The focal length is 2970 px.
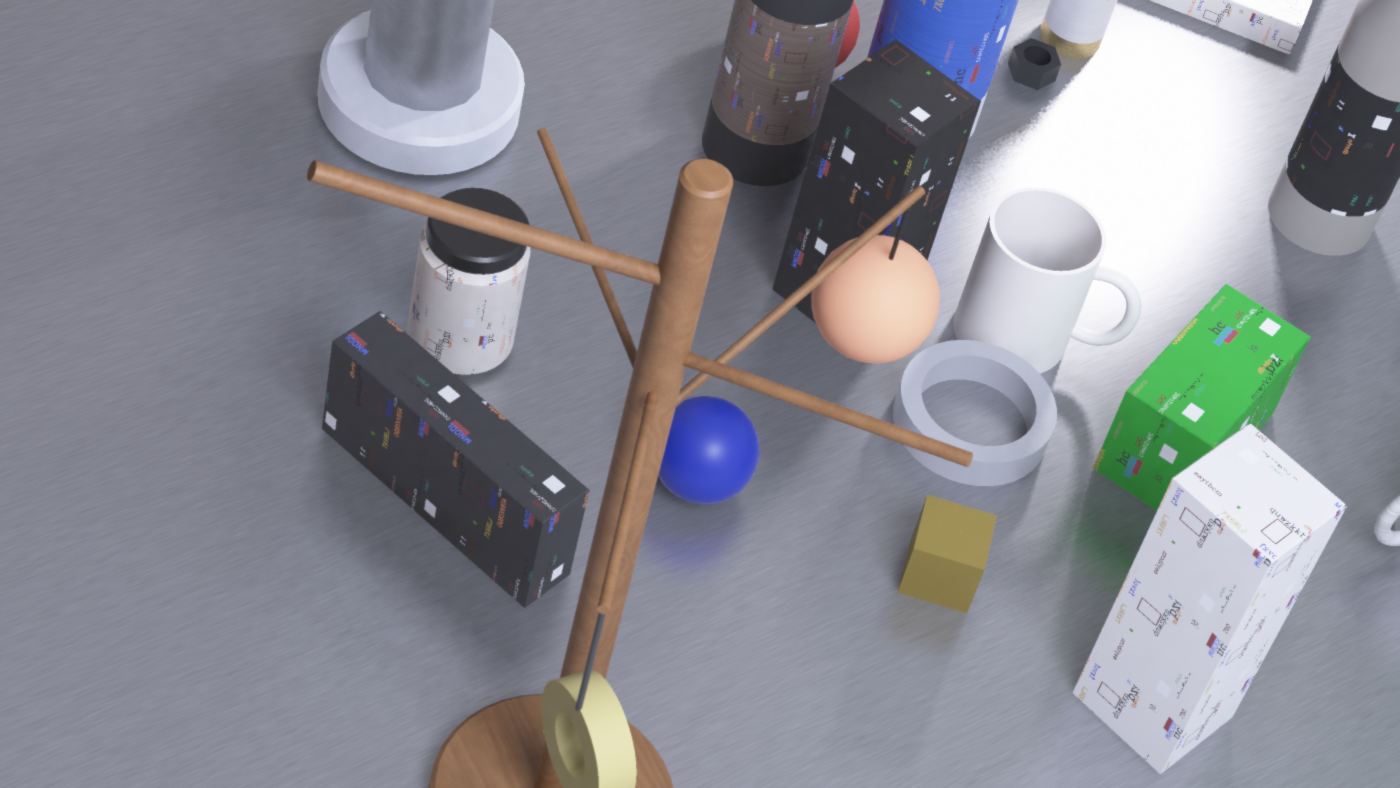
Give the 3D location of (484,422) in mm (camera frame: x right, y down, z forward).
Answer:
(-127, 17, 1746)

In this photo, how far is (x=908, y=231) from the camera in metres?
1.888

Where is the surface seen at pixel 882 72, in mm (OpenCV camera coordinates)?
(113, -200, 1843)

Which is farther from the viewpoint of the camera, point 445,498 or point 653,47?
point 653,47

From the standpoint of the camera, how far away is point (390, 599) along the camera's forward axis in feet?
5.758

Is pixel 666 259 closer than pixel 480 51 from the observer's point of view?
Yes

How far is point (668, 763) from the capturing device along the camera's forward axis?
171.4 cm

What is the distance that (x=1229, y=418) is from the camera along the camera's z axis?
1858mm

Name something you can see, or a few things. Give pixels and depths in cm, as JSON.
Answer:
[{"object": "box", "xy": [453, 458], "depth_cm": 173.8}]

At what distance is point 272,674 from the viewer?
1.707 m

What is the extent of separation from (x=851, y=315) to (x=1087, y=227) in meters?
0.460

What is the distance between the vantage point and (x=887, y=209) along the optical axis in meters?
1.852

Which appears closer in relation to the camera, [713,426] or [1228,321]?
[713,426]

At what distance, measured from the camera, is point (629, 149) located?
80.11 inches

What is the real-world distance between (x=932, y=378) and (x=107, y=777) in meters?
0.603

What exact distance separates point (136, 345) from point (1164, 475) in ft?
2.136

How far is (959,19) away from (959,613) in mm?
420

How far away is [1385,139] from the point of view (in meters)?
2.000
